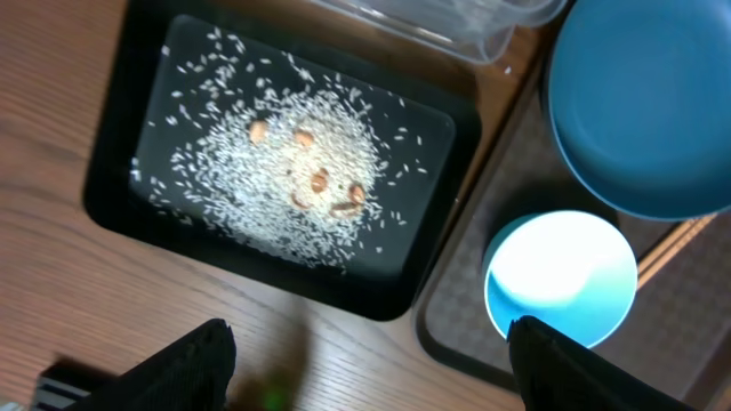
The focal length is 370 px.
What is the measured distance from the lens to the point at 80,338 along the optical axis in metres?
0.344

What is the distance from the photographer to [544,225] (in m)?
0.315

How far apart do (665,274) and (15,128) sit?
58.2 centimetres

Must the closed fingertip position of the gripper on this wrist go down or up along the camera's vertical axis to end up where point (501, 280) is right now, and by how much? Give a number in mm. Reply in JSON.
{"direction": "down", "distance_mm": 32}

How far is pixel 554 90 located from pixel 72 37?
39.1 cm

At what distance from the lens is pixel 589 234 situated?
0.302 m

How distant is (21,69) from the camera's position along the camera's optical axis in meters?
0.300

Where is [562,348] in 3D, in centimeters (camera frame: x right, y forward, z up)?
(3.7, 7.0, -2.7)

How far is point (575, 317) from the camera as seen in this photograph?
1.031ft

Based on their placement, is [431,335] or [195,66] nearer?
[195,66]

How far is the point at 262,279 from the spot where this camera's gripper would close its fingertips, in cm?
21.9

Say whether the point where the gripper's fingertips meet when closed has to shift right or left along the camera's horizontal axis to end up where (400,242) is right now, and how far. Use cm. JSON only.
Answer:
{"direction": "right", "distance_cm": 2.9}

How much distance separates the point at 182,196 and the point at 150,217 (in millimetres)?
33

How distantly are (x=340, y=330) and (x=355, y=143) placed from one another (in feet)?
0.566

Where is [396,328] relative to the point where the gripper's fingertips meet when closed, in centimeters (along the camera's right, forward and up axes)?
(2.8, 25.0, -8.0)

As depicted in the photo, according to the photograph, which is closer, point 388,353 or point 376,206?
point 376,206

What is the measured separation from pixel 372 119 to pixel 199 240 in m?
0.181

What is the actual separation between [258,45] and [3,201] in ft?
0.858

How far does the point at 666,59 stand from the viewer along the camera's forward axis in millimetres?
301

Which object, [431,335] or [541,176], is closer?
[541,176]

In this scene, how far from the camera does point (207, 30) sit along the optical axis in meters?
0.293

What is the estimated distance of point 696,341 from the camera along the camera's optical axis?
347 millimetres

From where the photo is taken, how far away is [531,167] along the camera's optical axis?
316mm

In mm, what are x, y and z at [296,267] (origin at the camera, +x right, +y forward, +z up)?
(-63, 327, -54)

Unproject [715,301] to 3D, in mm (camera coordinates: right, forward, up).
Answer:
(321, 340, -89)
